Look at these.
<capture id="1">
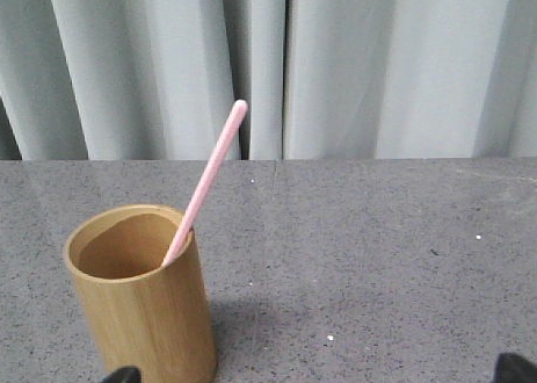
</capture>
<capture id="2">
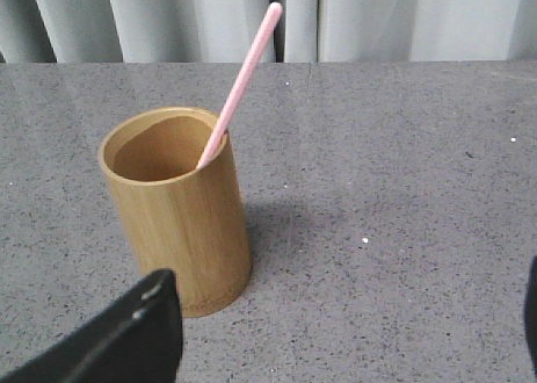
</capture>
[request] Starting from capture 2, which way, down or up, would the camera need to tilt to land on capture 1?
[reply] up
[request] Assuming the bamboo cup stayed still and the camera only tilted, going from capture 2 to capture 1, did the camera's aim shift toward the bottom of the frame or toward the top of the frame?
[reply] toward the top of the frame
